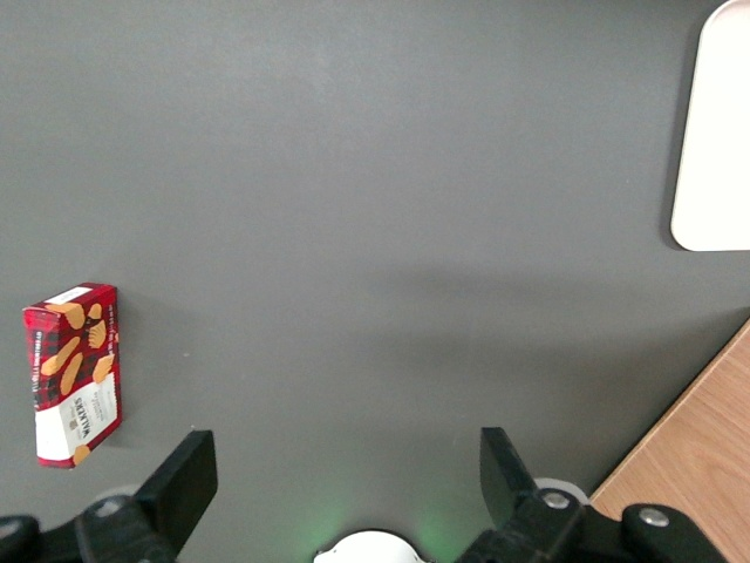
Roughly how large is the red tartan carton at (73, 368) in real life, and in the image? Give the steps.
Real span ≈ 21.9 cm
Edge pixels: (68, 290), (80, 459)
Span in pixels = sqrt((80 - 68)^2 + (459 - 290)^2) = 169 px
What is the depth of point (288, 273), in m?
0.580
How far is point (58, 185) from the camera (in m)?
0.560
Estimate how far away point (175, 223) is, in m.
0.567
